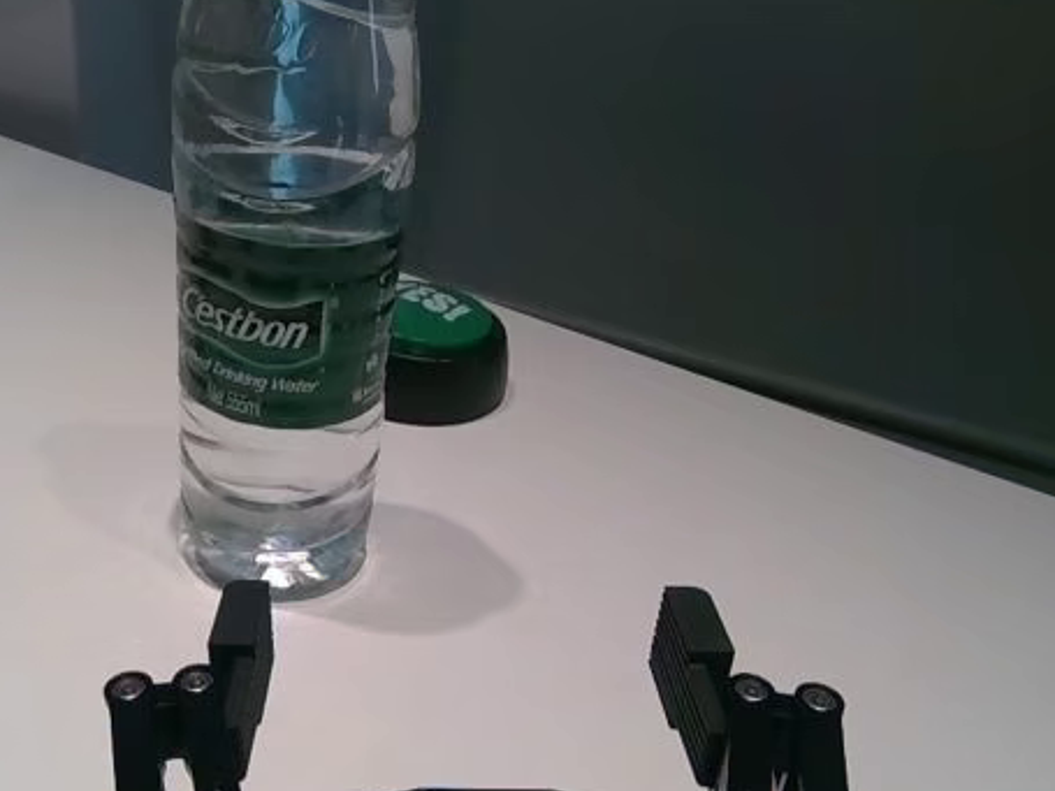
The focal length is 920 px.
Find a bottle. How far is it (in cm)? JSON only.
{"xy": [297, 56], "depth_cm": 19.6}
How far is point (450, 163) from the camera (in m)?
0.769
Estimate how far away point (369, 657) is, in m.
0.273
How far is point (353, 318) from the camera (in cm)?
23.4
